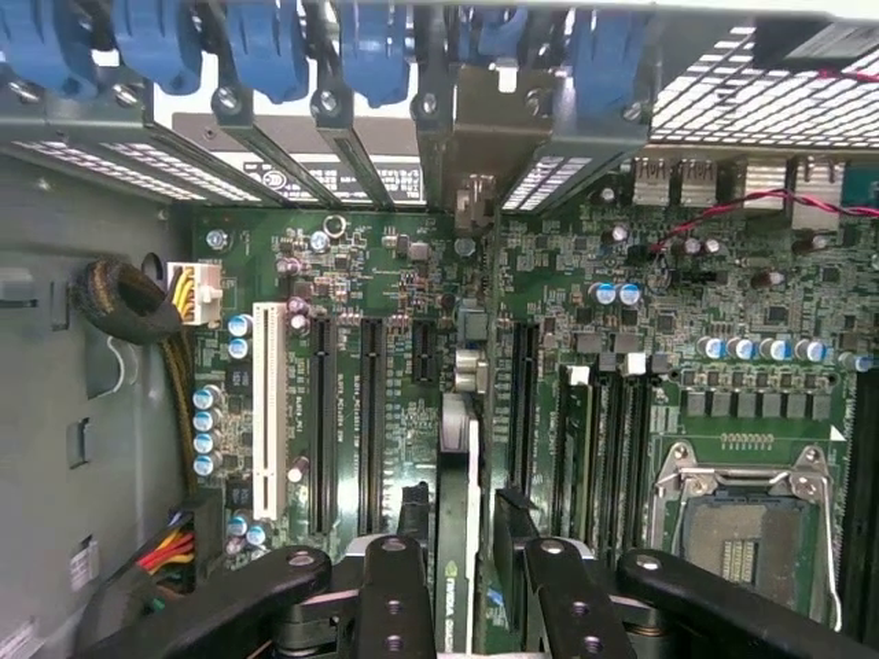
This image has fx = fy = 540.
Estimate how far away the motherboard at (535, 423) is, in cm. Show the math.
Real size ≈ 26.9 cm
Endpoints: (196, 428), (850, 420)
Size in pixels = √((850 - 196)² + (428 - 420)²) = 654 px
Distance from the camera = focal length · real size / size in pixels = 540 · 26.9 / 654 = 22.2 cm
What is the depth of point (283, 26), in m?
0.093
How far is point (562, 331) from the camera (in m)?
0.221
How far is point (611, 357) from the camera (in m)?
0.205
